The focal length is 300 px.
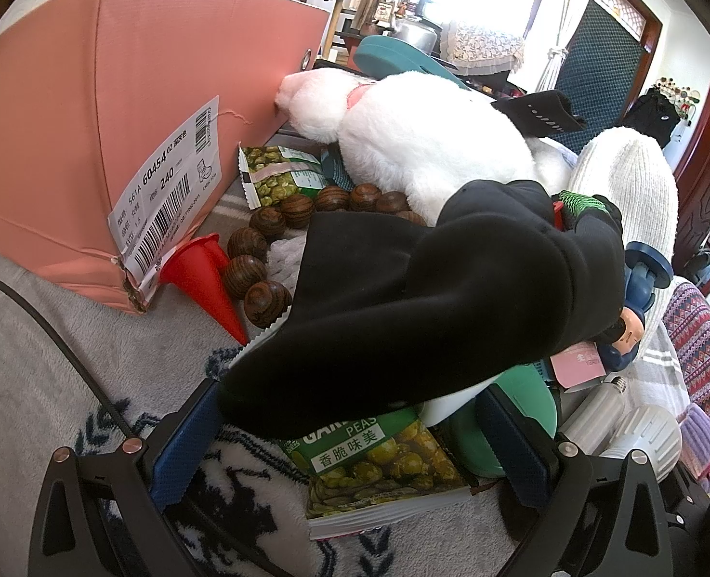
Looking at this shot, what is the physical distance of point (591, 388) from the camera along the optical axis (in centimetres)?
14.7

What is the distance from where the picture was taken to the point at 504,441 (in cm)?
7.8

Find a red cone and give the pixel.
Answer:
(203, 275)

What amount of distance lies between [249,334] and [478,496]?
119 millimetres

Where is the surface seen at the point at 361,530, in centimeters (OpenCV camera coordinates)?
(0.3, 8.1, 7.6)

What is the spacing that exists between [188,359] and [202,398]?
0.029 metres

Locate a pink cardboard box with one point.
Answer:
[83, 131]

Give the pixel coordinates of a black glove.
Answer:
(425, 304)

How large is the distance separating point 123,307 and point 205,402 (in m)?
0.066

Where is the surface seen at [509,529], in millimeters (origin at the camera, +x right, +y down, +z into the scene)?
(67, 101, 83)

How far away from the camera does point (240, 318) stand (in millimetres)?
122

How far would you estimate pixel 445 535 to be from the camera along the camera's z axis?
0.263 feet

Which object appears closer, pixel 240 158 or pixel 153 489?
pixel 153 489

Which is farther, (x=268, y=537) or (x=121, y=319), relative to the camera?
(x=121, y=319)

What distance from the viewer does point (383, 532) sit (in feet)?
0.258

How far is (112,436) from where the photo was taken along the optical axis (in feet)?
0.239

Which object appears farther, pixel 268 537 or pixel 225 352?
pixel 225 352

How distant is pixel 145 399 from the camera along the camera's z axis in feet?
0.286

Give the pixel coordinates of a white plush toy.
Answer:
(420, 136)

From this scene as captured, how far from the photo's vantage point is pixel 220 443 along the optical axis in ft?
0.286

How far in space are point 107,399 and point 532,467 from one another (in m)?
0.148
